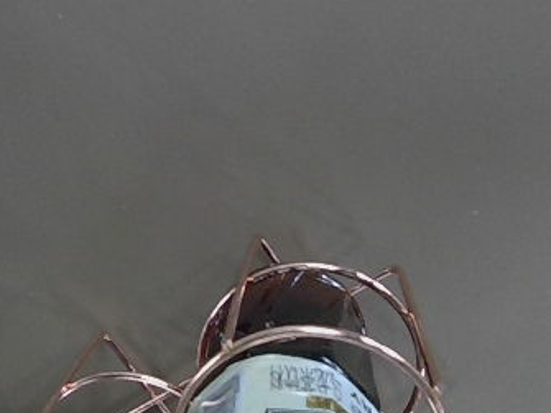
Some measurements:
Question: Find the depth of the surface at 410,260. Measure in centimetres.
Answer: 35.3 cm

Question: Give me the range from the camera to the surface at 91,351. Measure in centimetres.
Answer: 35.8 cm

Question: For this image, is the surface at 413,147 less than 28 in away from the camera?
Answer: yep

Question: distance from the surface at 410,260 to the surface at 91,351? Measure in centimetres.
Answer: 15.7 cm

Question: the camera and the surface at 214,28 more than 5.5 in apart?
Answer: yep

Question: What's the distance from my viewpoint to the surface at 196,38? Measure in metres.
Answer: 0.321 m

